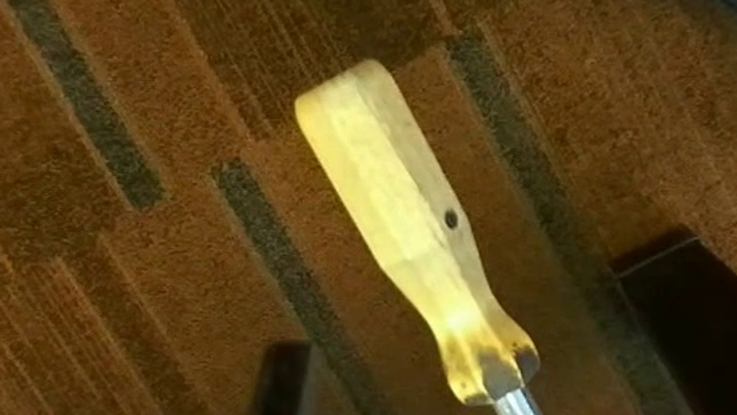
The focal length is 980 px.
farther from camera (the spot at (649,167) vs the spot at (429,236)) ... The spot at (649,167).
the spot at (167,200) camera depth ... 124.6 cm.
real distance the spot at (297,244) to the spot at (240,408) ... 24.2 cm.
camera-to-spot at (297,244) distance ... 124.7 cm.
point-to-point distance the spot at (649,167)–the spot at (167,200) ... 60.0 cm.
depth to the spot at (458,108) ... 119.6 cm.
the spot at (512,11) distance from lens ... 117.0 cm.
